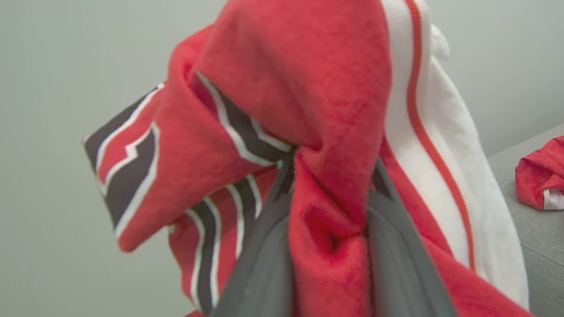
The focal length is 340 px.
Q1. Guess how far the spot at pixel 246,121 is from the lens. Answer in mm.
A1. 90 mm

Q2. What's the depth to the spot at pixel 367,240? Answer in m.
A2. 0.072 m

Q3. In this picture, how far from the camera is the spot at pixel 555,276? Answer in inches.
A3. 14.6 in

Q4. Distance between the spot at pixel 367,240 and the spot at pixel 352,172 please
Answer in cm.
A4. 1.5 cm

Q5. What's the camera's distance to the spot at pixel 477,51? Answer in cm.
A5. 85.4 cm

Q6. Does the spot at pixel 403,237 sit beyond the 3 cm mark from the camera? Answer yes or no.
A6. yes

